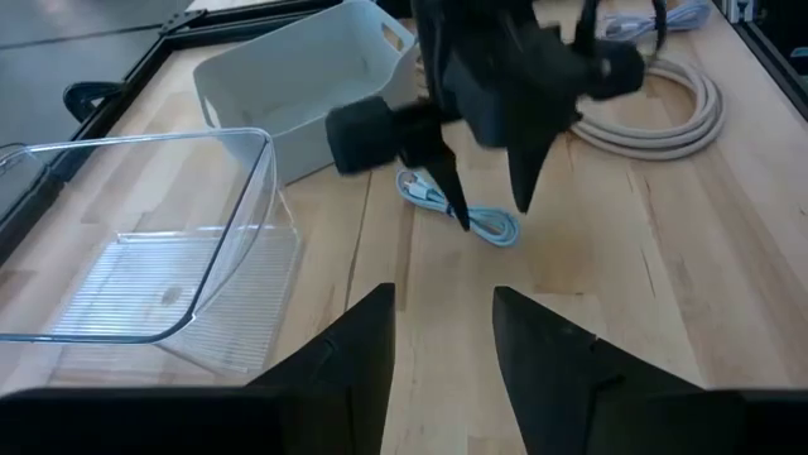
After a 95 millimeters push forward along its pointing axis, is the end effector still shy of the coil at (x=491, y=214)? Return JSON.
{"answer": true}
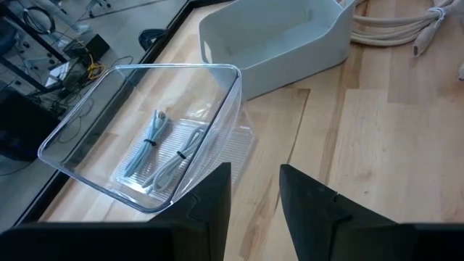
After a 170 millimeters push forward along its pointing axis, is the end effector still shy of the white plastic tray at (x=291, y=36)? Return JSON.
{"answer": true}
